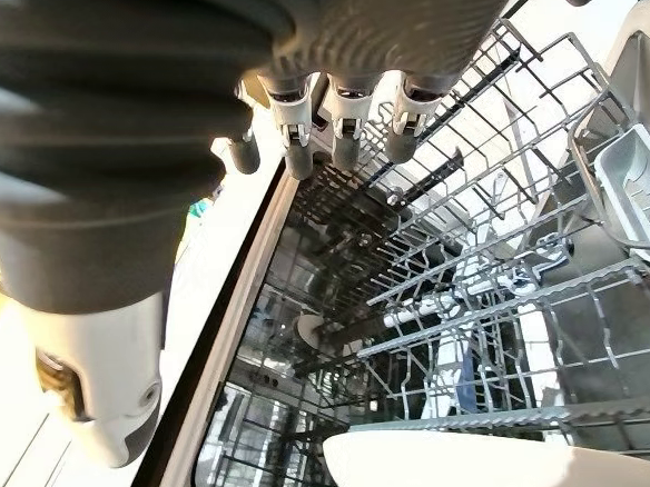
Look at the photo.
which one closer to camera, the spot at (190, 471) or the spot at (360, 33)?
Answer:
the spot at (360, 33)
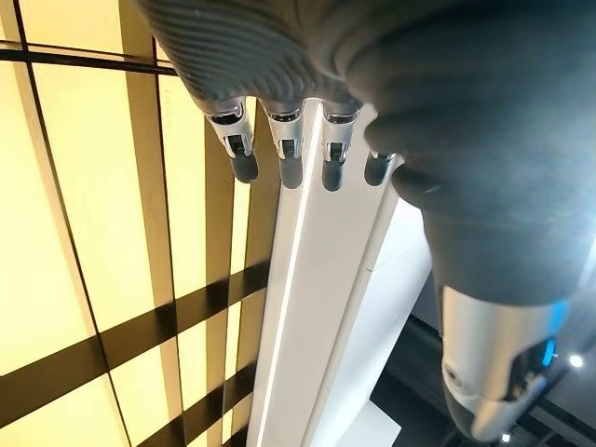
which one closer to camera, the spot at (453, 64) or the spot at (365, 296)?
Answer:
the spot at (453, 64)
